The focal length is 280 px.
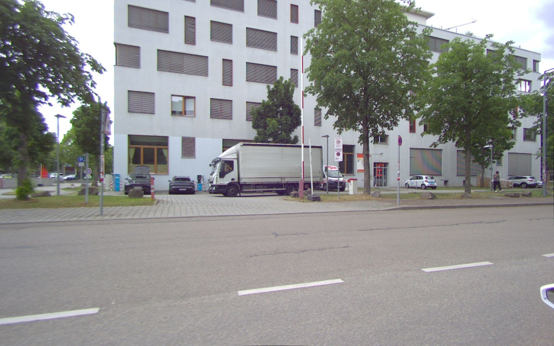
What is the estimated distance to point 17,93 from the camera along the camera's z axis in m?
12.1

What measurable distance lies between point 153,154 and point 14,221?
19.7 meters

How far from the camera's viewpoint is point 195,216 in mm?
8670

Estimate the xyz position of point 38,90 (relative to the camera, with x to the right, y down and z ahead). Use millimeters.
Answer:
(-9344, -3170, 11013)

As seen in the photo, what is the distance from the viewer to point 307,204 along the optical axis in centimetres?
1161

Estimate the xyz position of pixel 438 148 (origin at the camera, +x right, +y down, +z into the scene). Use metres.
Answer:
(21.76, -3.47, 38.75)

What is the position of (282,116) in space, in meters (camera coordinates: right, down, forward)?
(0.35, -5.06, 25.69)

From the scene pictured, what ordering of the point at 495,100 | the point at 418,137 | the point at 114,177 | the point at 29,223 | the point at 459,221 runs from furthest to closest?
the point at 418,137 → the point at 114,177 → the point at 495,100 → the point at 459,221 → the point at 29,223

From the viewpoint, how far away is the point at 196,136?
27471 millimetres

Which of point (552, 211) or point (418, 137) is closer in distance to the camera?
point (552, 211)

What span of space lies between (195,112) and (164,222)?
70.8 ft

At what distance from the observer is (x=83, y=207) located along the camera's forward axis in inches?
376

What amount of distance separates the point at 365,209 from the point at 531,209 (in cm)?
700

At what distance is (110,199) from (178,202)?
8.41 ft

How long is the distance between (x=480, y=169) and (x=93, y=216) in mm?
42390

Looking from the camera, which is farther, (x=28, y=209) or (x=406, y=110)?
(x=406, y=110)

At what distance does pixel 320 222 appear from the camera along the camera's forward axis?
791 cm

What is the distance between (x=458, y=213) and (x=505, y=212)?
6.61ft

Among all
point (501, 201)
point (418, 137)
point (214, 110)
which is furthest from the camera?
point (418, 137)

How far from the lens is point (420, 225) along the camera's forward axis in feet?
25.8

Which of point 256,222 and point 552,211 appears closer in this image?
point 256,222

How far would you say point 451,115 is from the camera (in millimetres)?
19015

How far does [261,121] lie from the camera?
26.0 metres
